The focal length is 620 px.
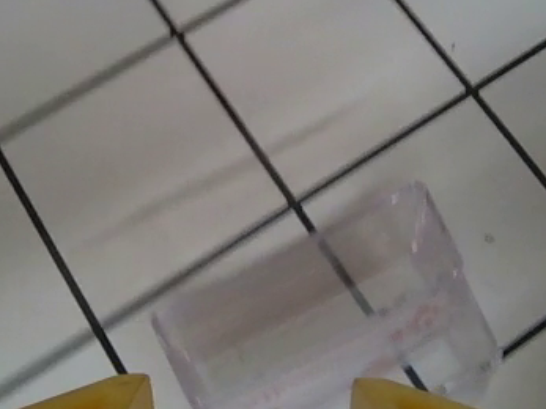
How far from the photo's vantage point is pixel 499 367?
26.3 cm

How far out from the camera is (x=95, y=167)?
27.7cm

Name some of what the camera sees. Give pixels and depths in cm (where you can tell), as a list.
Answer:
- white tiled table (25, 35): 29.1 cm
- clear plastic stand (326, 324)

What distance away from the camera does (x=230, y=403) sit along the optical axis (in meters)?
0.256

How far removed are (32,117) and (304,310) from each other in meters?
0.152

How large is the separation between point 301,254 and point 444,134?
0.086 metres

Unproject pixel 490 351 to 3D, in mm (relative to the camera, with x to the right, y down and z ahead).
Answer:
(90, 61, 265)

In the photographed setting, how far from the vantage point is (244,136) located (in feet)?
0.937

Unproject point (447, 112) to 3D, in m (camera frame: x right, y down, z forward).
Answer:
(0.080, -0.043, 0.289)

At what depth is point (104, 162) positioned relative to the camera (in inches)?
10.95

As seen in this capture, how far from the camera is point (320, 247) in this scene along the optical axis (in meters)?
0.272

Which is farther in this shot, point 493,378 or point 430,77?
point 430,77

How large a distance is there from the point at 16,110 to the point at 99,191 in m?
0.057

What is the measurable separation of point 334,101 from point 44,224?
0.466 ft

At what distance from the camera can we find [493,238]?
276 mm

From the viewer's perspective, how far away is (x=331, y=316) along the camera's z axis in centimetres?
26.5
